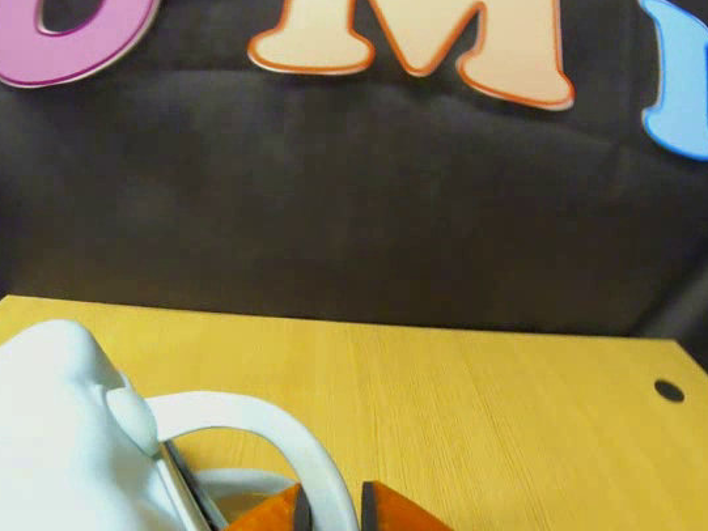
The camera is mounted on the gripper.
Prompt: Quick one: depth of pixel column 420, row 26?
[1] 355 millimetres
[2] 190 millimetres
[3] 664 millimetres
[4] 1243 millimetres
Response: 1

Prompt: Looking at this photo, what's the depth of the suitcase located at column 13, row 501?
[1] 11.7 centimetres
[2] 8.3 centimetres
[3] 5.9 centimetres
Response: 2

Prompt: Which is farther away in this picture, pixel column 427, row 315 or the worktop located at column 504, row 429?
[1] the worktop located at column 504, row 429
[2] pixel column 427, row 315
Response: 2

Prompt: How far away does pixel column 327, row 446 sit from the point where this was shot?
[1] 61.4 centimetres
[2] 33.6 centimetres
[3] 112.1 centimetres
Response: 2

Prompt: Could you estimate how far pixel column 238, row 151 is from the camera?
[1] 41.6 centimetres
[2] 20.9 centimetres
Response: 1

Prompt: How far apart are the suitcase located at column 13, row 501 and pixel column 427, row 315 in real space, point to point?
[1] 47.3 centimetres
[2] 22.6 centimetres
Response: 1

